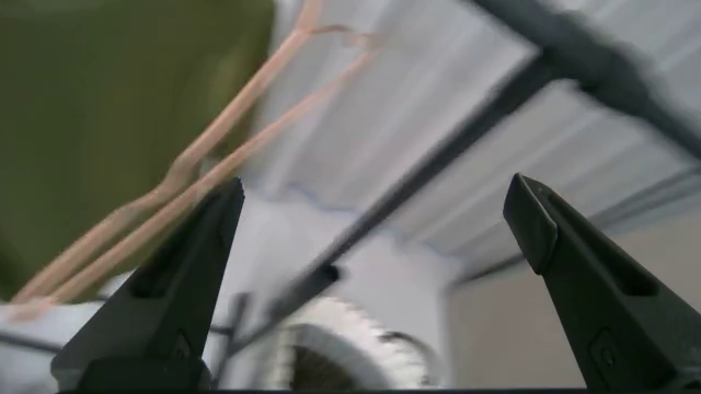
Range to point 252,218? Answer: I'd estimate 128.7 centimeters.
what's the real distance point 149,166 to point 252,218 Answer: Around 86.0 centimeters.
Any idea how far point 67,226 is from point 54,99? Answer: It's about 21.3 centimeters.
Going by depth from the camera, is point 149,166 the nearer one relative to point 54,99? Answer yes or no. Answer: No.
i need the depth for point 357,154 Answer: Estimated at 122.1 centimeters.
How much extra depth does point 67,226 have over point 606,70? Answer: I'd say 20.4 centimeters.
